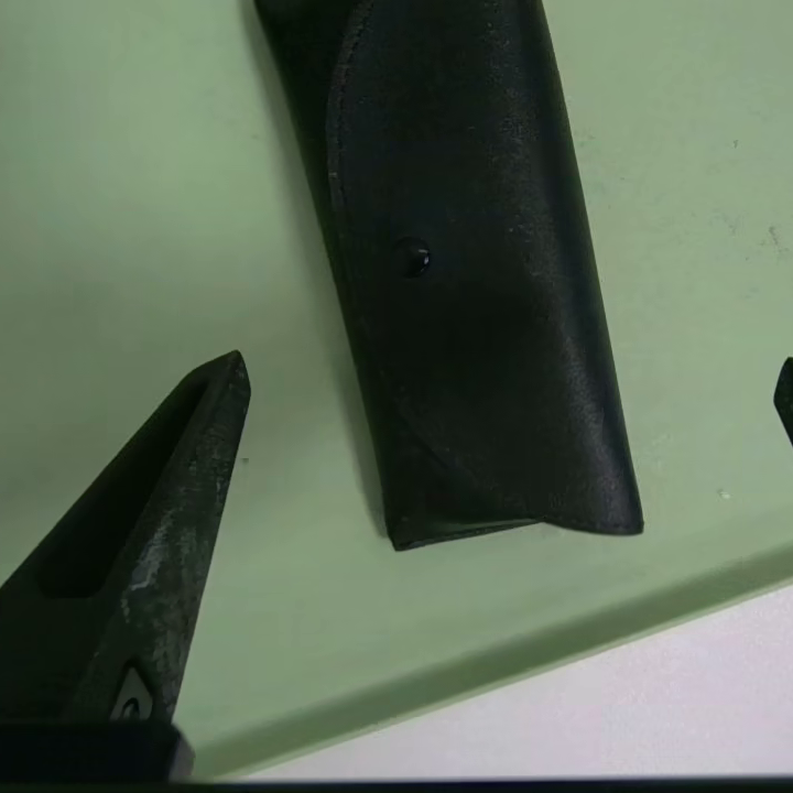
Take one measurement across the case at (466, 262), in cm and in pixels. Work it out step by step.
Real span ≈ 6.8 cm
Endpoints: (337, 292), (589, 234)
Apparent span = √((589 - 337)² + (292 - 234)²) = 259 px
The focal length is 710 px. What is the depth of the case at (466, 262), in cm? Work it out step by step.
Depth = focal length × real span / apparent span = 710 × 6.8 / 259 = 18.6 cm
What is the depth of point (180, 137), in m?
0.193
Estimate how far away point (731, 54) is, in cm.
22.6
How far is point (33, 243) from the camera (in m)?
0.188
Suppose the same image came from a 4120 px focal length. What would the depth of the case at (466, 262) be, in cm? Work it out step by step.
Depth = focal length × real span / apparent span = 4120 × 6.8 / 259 = 108.2 cm
